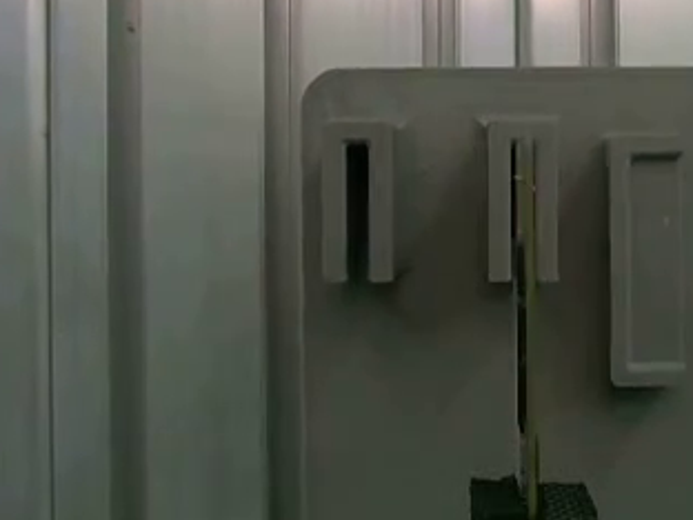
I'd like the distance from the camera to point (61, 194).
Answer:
0.233 m.
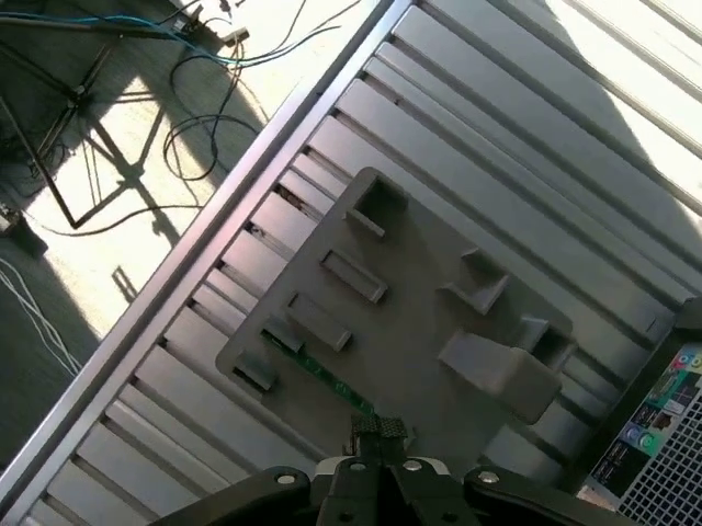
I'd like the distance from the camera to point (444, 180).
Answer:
0.360 m.
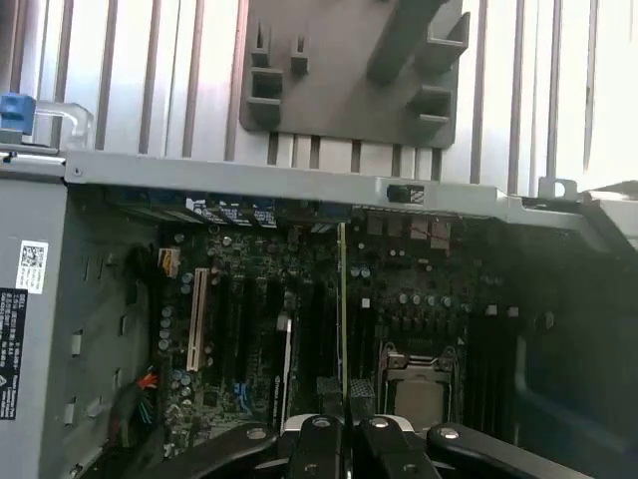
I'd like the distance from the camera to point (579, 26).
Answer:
0.404 m.
